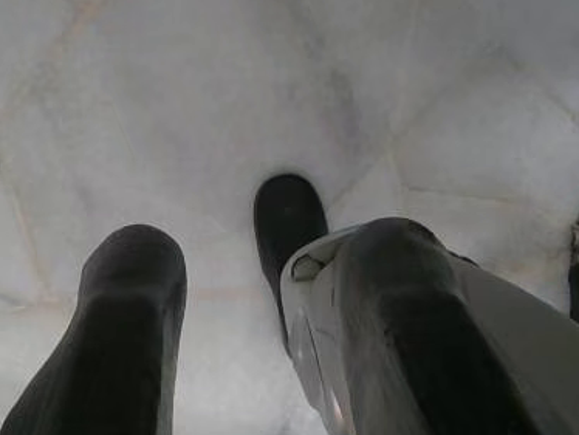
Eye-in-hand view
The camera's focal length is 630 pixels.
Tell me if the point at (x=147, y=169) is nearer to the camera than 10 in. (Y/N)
N

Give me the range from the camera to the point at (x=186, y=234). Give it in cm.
59.6

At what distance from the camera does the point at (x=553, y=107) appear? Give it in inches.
23.8

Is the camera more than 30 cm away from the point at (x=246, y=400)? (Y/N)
Y

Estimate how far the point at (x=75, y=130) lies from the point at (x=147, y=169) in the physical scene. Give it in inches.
3.1

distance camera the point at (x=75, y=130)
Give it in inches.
22.7

